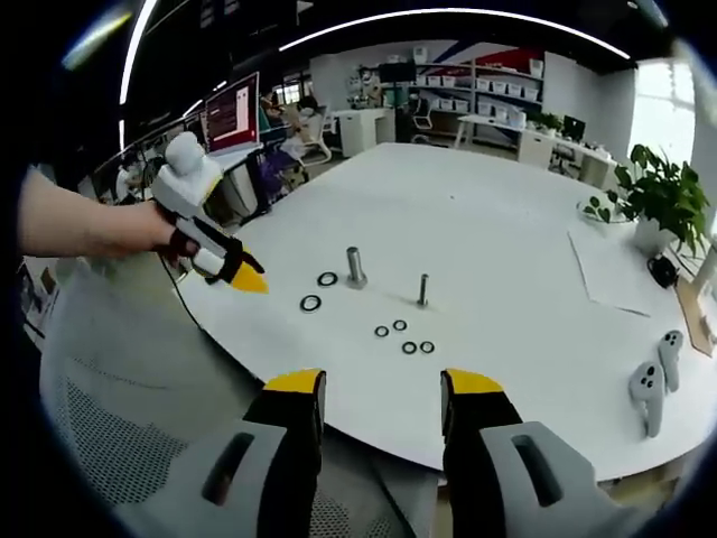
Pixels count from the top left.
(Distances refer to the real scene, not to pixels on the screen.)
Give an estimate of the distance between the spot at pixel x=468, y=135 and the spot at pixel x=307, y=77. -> Roughly 163.6 inches in a straight line.
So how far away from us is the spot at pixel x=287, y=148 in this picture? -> That's 86.1 inches.
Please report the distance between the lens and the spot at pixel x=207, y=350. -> About 12.1 inches from the camera.
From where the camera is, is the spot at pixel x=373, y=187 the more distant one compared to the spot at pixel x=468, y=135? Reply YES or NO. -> NO
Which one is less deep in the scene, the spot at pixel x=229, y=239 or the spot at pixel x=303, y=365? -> The spot at pixel x=229, y=239 is closer to the camera.
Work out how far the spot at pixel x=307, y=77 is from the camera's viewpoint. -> 170.3 inches, roughly.
